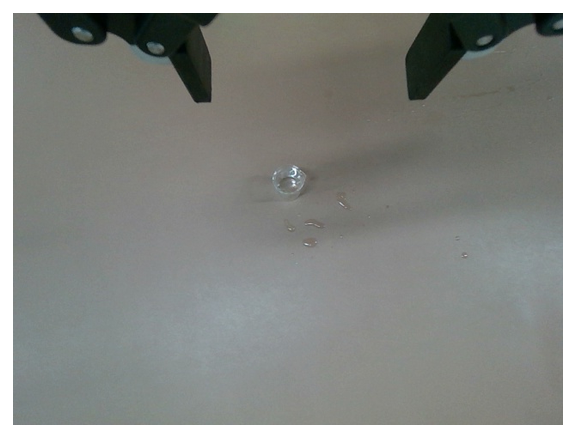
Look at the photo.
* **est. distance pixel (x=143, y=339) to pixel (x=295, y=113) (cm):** 47.2
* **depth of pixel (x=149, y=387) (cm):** 52.8
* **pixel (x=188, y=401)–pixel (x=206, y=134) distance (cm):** 45.3
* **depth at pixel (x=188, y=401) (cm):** 52.4
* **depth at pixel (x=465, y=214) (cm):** 57.8
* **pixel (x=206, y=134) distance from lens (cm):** 60.9
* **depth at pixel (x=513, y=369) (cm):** 53.2
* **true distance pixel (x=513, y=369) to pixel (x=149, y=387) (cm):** 58.7
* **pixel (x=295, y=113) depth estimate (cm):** 61.4
